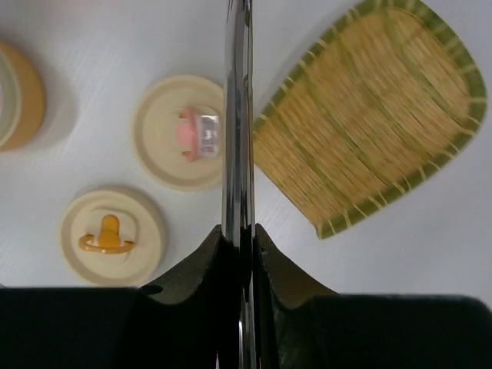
Sharing only one half of the picture, left or right, which half would mostly leave out the lids? Right.
With columns numbered from the right edge, is the column shift that would bring the lids to the centre positive or negative? Negative.
Moving the woven tray at column 369, row 115 which way, right or left, would make it more off-centre in the picture? Right.
